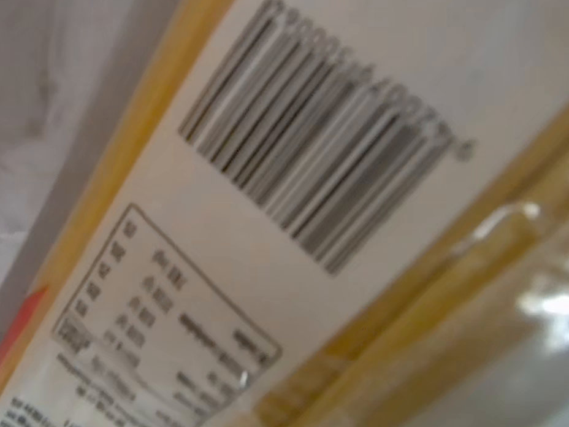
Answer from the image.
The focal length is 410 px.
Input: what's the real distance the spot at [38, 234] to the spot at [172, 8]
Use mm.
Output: 52 mm
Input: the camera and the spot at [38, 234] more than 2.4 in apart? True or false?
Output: True
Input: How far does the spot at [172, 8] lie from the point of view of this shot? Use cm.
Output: 6.8 cm
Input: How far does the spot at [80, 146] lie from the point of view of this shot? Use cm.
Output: 7.5 cm
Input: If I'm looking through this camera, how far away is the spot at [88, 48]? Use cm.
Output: 6.9 cm
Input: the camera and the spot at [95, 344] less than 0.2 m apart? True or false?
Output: True
